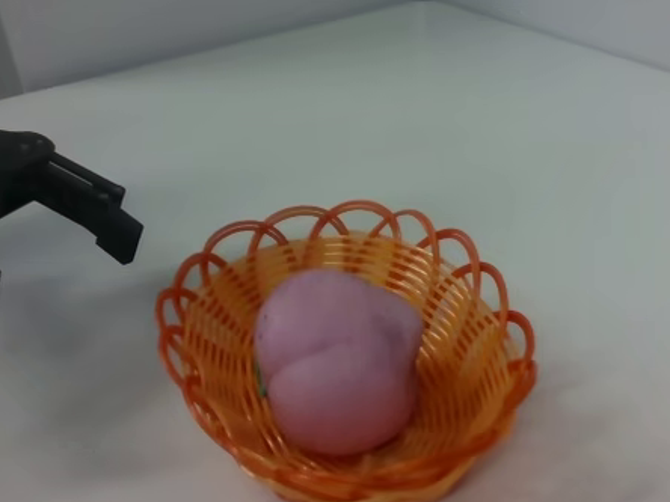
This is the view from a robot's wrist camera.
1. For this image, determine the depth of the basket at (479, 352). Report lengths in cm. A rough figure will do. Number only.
33
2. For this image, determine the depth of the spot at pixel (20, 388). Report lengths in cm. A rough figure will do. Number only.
40
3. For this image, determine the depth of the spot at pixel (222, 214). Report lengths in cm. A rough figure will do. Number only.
52
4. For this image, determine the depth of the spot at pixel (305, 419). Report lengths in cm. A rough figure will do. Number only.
31
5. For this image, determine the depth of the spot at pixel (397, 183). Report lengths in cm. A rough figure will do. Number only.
53
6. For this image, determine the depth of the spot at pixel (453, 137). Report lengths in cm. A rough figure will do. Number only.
58
